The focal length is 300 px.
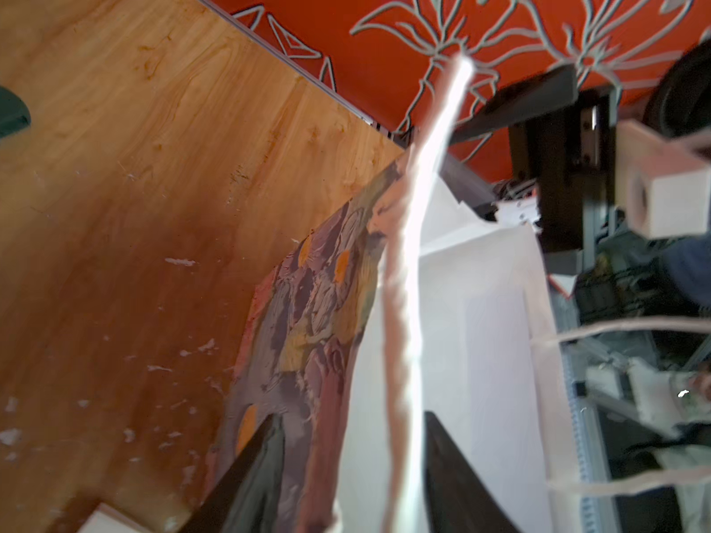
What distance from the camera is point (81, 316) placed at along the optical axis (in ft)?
0.853

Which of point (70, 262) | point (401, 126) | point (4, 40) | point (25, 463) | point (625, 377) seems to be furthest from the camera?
point (625, 377)

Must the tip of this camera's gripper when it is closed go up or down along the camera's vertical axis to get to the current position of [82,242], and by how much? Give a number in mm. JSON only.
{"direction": "up", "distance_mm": 70}

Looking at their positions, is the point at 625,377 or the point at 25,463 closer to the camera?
the point at 25,463

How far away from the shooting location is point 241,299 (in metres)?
0.341

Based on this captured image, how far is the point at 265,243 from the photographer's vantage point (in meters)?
0.379

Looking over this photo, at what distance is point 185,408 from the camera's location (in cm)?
28.3

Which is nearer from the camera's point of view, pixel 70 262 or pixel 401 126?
pixel 70 262

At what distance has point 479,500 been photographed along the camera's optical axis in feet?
0.209

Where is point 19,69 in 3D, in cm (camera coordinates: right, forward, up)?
(-34.0, 28.7, 18.6)

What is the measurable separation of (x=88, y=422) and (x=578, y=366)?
87.3cm

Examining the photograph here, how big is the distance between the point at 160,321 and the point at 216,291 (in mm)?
59

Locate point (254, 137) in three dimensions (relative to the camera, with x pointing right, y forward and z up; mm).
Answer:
(-144, 418, 173)

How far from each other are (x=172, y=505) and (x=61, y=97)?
392mm

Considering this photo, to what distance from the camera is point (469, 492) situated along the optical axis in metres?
0.066

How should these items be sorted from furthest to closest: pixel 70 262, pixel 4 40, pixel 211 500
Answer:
pixel 4 40 → pixel 70 262 → pixel 211 500

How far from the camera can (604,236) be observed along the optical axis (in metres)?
0.239

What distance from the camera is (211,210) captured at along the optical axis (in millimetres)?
353

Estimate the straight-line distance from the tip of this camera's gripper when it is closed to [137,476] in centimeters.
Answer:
26.6

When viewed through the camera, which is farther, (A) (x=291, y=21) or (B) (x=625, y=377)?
(B) (x=625, y=377)

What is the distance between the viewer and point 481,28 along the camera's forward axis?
50.0cm

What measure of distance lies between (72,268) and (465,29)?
24.96 inches

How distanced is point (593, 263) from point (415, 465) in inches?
9.52

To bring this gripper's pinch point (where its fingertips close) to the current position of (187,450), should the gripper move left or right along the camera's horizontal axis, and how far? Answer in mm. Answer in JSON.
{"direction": "left", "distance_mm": 152}

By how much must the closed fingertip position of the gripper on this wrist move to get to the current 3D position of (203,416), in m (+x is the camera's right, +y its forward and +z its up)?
(-0.145, 0.192, -0.088)

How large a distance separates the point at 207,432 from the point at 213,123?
34.6cm

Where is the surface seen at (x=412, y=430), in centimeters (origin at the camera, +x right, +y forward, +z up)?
(1.5, 8.2, -4.1)
